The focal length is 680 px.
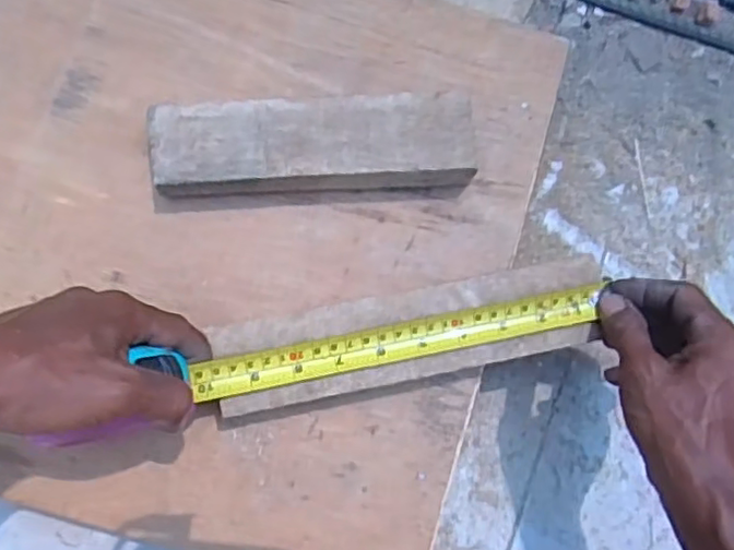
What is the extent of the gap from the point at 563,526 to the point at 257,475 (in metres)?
0.237

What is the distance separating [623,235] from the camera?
0.546m

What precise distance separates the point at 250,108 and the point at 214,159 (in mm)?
40

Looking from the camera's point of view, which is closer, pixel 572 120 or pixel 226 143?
pixel 226 143

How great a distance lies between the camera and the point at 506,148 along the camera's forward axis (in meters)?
0.472

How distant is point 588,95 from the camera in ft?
1.841

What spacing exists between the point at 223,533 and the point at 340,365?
131 mm

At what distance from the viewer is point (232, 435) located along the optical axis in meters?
0.428

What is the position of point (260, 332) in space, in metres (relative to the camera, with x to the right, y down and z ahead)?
(-0.063, 0.034, 0.404)

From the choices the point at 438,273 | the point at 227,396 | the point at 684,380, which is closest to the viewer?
the point at 684,380

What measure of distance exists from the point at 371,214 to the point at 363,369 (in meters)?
0.109

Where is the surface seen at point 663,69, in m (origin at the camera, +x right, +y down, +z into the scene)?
(0.246, -0.171, 0.564)

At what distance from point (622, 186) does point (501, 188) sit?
14.3 centimetres

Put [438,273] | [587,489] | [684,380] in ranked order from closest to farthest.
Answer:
[684,380]
[438,273]
[587,489]

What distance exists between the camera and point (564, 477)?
512 millimetres

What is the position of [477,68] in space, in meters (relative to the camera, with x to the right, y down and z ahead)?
(0.078, -0.146, 0.478)

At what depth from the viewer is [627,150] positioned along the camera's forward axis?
558 millimetres

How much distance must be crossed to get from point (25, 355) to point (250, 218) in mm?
189

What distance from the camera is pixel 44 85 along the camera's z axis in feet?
1.472

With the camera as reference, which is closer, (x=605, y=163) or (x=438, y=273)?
(x=438, y=273)

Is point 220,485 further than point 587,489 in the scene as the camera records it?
No

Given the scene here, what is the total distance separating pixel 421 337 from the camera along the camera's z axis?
40.9 centimetres

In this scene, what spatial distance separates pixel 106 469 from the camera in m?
0.421
